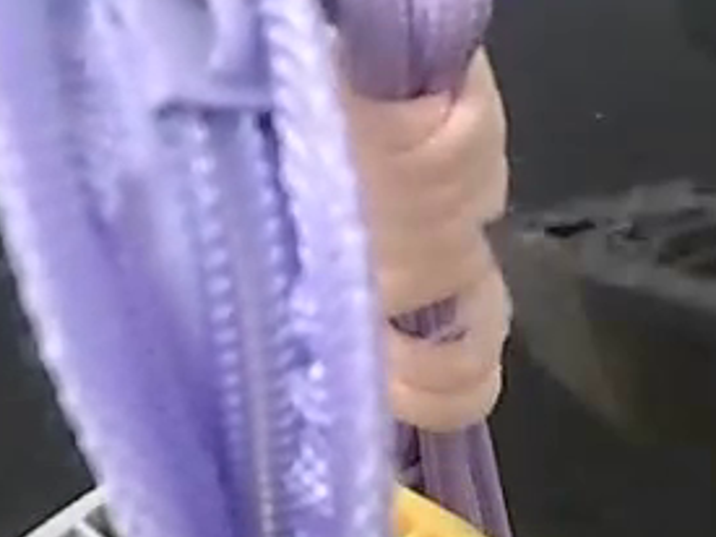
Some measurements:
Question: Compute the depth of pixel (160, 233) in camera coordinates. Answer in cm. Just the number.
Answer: 8.6

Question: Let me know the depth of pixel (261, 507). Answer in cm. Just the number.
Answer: 8.8

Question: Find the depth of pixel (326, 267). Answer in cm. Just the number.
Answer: 8.5

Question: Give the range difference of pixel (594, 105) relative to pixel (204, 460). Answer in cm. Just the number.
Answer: 37.3

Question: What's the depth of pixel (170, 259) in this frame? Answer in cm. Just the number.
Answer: 8.6

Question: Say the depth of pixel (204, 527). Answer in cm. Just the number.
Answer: 8.6

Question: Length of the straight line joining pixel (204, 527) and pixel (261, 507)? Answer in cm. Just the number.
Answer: 0.5

